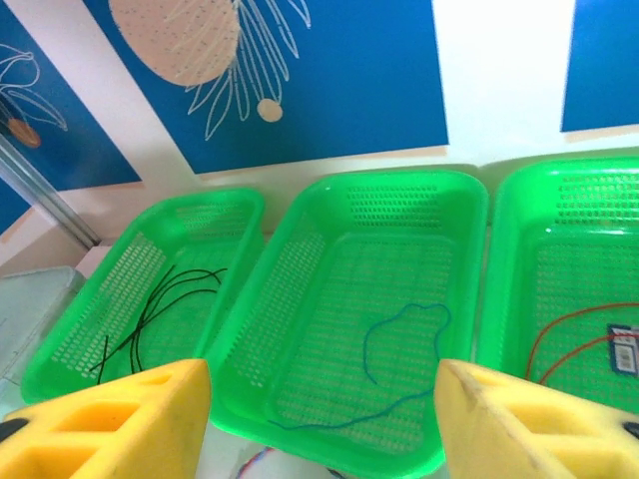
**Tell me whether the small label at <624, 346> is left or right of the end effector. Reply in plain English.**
To center on the small label at <624, 346>, the arm must translate right.

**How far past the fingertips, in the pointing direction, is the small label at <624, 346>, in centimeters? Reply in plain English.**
The forward distance from the fingertips along the gripper's axis to the small label at <624, 346> is 23 centimetres.

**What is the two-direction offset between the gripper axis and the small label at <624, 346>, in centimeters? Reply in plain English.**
To line the gripper up with the small label at <624, 346> in its own frame, it should move 30 centimetres to the right and 19 centimetres down.

